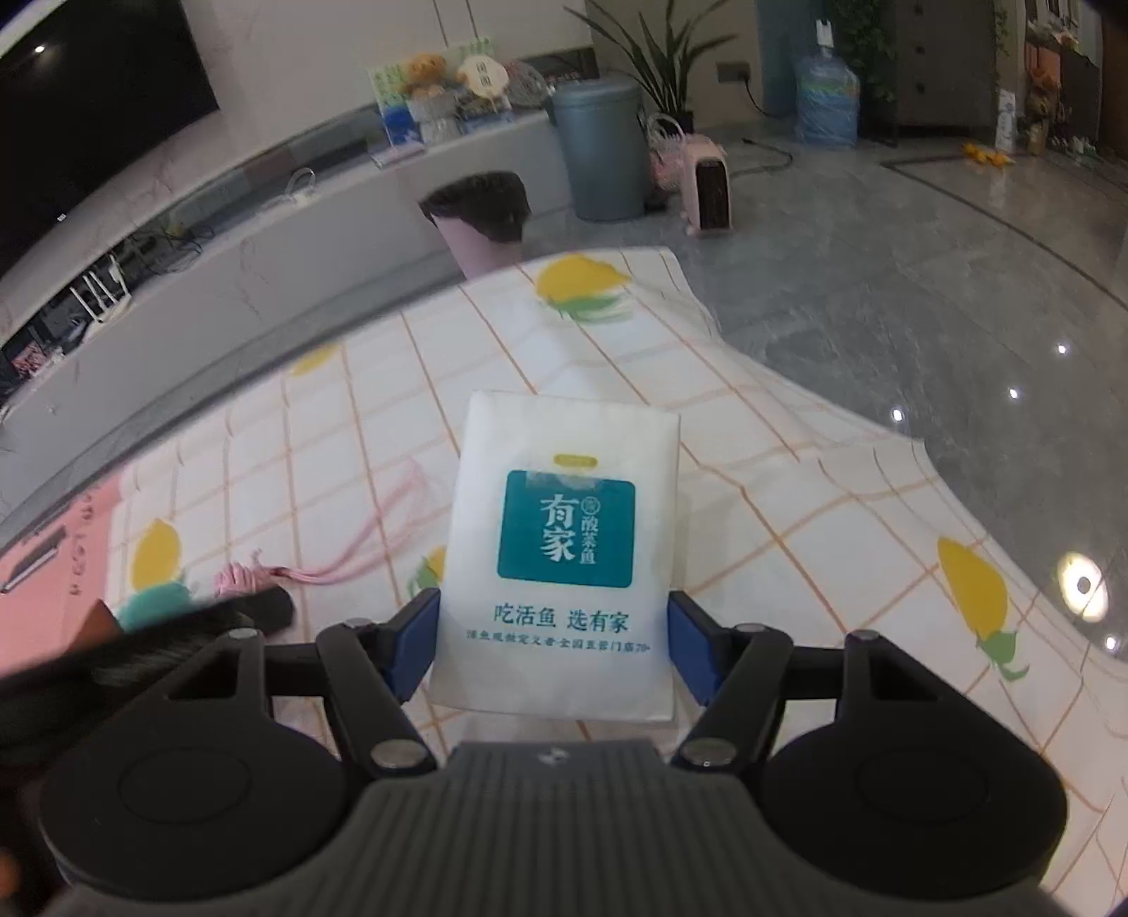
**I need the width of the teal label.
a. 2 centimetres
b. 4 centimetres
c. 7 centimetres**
b

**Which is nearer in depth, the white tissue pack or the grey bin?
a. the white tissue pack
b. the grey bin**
a

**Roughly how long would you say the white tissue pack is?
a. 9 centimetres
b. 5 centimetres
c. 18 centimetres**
a

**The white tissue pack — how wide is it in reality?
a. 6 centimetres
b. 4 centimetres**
a

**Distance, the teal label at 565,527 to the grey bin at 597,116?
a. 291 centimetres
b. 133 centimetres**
b

